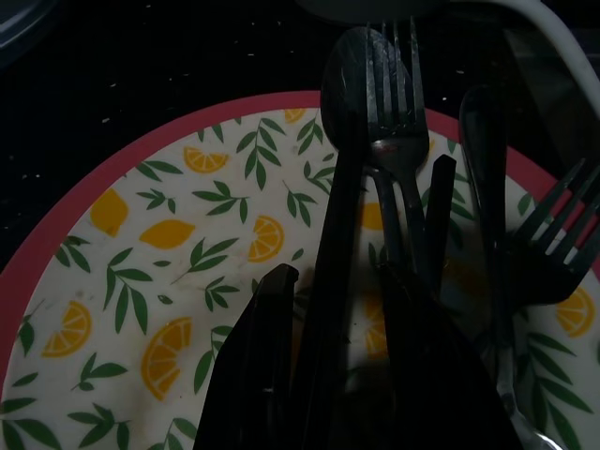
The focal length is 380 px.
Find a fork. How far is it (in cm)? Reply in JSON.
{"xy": [398, 136], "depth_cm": 15.2}
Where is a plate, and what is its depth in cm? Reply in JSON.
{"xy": [138, 274], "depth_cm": 14.1}
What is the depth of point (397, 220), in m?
0.14
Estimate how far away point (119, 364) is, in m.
0.12
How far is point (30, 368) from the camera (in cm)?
12.0
